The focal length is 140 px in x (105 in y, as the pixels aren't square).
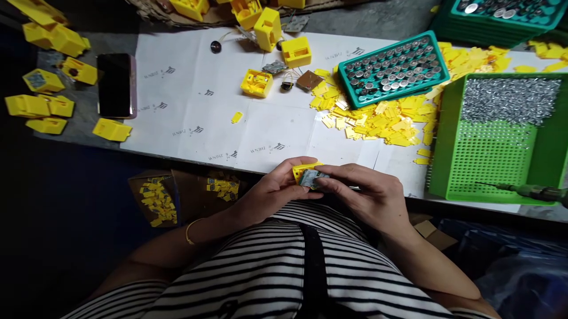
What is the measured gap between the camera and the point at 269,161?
27.3cm

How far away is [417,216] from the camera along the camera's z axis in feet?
2.555

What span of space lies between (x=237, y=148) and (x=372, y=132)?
0.246m

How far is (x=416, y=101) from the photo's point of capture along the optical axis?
0.236 metres

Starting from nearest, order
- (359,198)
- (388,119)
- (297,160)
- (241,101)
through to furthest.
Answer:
1. (359,198)
2. (297,160)
3. (388,119)
4. (241,101)

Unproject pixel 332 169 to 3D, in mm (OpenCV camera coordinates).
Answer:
(51, 14, 163)

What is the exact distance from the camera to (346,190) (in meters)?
0.162

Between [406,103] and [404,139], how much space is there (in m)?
0.077

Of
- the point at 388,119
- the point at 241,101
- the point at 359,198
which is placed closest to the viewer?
the point at 359,198

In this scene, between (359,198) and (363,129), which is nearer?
(359,198)

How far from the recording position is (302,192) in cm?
18.4

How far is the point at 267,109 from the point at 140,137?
0.907ft

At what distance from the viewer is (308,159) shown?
19.7 cm

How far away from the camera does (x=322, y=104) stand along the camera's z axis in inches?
9.80

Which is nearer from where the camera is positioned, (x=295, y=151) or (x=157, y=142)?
(x=295, y=151)

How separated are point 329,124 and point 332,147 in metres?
0.055

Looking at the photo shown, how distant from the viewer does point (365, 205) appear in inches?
6.00

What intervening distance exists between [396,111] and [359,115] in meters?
0.057

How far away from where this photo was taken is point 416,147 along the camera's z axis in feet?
0.810

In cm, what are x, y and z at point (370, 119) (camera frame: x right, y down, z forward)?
(14.0, -9.0, 24.3)

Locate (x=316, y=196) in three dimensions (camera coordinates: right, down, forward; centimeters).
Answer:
(4.0, 6.7, 19.7)

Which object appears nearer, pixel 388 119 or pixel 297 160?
pixel 297 160

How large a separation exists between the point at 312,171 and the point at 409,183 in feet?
0.675
